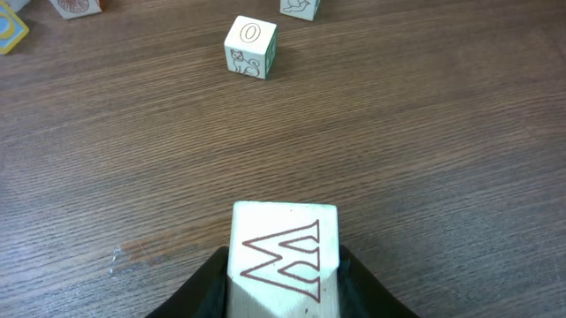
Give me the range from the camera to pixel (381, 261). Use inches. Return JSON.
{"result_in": 6.9}
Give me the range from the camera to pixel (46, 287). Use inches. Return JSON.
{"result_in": 6.3}
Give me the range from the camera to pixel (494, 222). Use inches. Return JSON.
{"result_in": 7.4}
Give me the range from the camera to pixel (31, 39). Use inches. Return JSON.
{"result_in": 9.1}
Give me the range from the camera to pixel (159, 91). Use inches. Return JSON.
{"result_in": 8.5}
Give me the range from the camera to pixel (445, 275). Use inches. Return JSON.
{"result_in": 6.8}
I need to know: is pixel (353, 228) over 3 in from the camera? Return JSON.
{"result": true}
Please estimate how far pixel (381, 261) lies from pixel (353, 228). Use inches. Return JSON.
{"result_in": 1.0}
